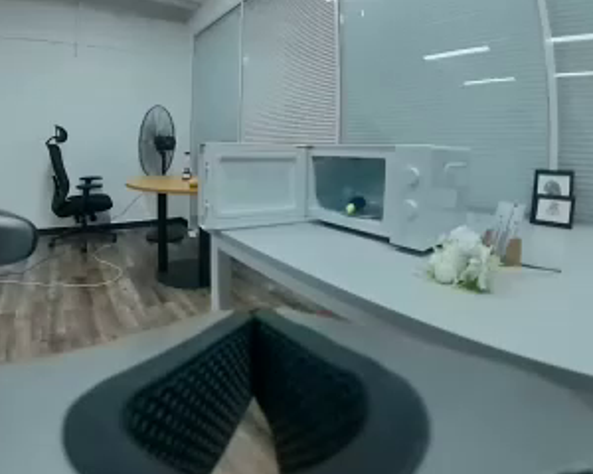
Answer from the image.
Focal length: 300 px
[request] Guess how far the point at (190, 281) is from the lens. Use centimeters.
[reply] approx. 209.6 centimeters
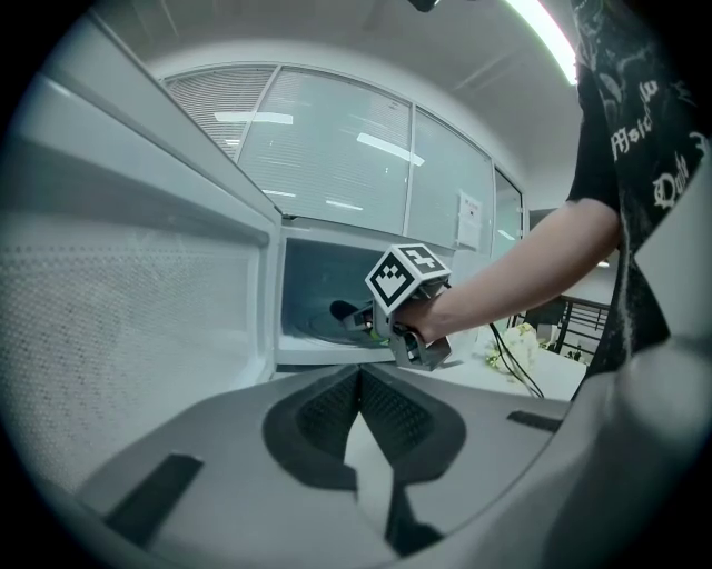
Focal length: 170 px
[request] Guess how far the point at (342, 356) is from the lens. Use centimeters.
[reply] approx. 28.0 centimeters
